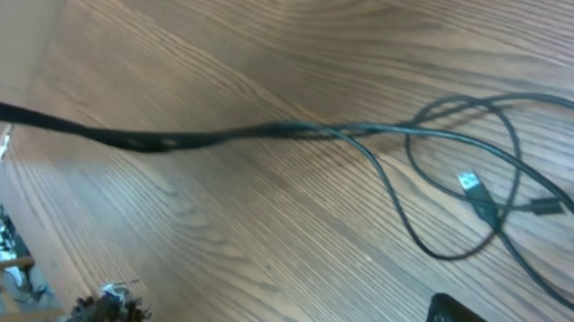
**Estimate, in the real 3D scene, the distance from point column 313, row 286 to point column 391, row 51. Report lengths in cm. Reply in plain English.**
~22.5cm

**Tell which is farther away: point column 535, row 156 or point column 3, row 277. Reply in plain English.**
Probably point column 3, row 277.

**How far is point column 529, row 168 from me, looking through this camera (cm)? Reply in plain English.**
Roughly 30.3cm.

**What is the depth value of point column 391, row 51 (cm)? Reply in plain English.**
I'd estimate 37.7cm.

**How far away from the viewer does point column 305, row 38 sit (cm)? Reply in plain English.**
Maybe 43.2cm.

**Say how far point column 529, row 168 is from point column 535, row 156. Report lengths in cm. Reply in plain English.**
Around 1.0cm.

